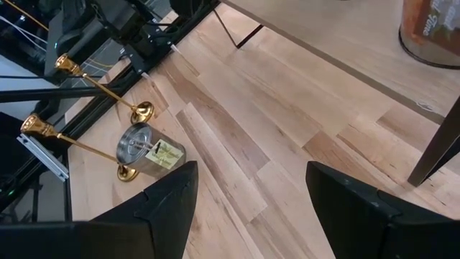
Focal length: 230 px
(1) Which answer, right or left, is the mistaken side of the gripper where the paper tag at (168, 155) sits in the camera view?
A: left B: right
Solution: B
(2) Which direction, left or right, in the camera's frame, would you tell someone to slide the gripper so it sits level with the paper tag at (168, 155) side to side?
A: left B: right
Solution: A
